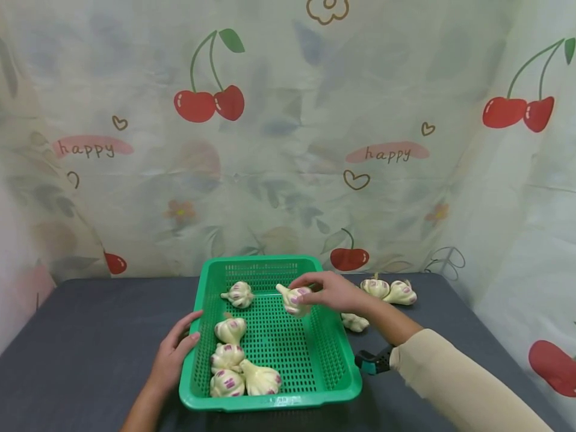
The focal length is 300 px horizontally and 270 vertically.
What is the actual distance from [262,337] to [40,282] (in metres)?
0.54

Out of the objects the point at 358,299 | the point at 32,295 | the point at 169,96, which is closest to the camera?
the point at 358,299

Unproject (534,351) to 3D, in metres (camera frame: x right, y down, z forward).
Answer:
(0.472, 0.288, 0.612)

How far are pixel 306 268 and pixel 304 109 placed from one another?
1.258 feet

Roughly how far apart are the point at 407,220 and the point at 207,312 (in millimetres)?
511

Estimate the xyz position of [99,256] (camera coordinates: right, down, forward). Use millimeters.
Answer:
(-511, 120, 776)

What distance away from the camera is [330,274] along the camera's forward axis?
0.51 metres

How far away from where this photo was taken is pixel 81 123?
21.31 inches

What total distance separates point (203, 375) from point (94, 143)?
0.52 m

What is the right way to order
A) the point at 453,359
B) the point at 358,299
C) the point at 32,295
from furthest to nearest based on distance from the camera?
the point at 32,295
the point at 358,299
the point at 453,359

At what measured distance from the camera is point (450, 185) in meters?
0.71

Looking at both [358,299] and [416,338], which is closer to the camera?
[416,338]

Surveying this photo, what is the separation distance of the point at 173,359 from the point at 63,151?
485 millimetres

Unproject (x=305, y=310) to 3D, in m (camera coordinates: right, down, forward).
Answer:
(0.030, 0.186, 0.533)

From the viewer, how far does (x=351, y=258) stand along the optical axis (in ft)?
2.67

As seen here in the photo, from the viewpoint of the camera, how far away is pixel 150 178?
0.63 metres

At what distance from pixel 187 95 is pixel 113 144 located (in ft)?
0.60

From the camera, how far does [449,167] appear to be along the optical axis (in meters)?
0.68

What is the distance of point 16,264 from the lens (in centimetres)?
55.3

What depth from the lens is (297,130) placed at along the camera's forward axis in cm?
62.7

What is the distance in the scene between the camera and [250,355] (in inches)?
23.08

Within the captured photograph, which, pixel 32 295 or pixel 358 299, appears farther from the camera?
pixel 32 295

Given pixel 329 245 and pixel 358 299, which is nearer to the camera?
pixel 358 299
